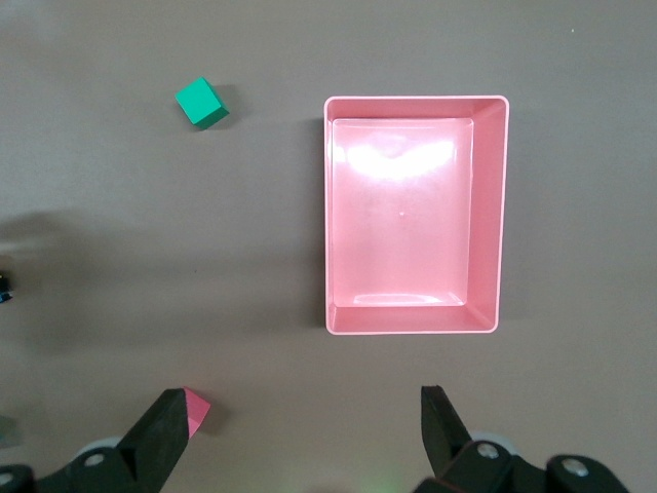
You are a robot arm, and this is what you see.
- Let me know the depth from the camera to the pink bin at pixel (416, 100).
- 525 millimetres from the camera.
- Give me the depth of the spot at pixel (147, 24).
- Maybe 589 millimetres.
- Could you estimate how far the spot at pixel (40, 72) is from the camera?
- About 599 millimetres from the camera.
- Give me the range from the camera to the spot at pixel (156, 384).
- It's roughly 677 millimetres from the lens.
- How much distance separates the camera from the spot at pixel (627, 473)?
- Approximately 701 millimetres.
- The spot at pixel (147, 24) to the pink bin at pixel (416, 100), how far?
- Estimated: 417 millimetres.
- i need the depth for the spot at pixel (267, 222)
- The spot at pixel (267, 222) sits about 634 millimetres away.
